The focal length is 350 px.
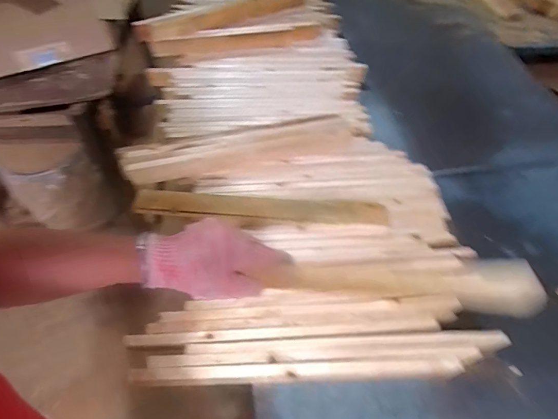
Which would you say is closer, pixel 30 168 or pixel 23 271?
pixel 23 271

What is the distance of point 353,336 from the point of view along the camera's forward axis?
0.566 meters

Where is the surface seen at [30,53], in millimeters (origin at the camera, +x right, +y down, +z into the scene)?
(-726, -455, 974)

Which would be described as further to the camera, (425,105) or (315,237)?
(425,105)

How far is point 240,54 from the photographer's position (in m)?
1.030

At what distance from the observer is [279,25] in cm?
105.9

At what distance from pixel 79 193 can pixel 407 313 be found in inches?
44.08

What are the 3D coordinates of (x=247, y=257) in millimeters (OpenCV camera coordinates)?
(-36, 53, 390)

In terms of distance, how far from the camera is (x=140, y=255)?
36.6 cm

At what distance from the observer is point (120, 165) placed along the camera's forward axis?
0.707m

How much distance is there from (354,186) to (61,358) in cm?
121.5

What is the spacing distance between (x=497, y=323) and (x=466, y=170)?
1.171 ft

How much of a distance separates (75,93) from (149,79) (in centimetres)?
21.3

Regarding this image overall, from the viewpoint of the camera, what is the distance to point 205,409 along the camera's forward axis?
118.2 centimetres

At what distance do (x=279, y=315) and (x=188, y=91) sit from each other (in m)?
0.678

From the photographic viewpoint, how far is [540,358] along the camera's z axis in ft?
2.024

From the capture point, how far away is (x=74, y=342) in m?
1.264

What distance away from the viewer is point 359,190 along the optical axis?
0.742 m

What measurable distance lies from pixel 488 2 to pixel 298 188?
1.173m

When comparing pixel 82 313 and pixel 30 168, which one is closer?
pixel 30 168

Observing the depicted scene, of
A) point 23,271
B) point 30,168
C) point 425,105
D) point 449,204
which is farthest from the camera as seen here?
point 30,168

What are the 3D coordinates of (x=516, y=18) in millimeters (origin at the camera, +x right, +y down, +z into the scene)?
(838, -678, 1286)

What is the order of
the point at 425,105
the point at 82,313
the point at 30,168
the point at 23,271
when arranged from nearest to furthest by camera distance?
1. the point at 23,271
2. the point at 425,105
3. the point at 30,168
4. the point at 82,313
